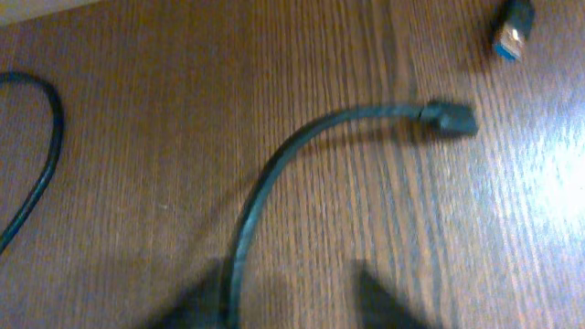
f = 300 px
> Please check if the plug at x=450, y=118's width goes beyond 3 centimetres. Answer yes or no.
no
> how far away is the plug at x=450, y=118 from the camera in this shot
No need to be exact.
Estimated at 14 centimetres.
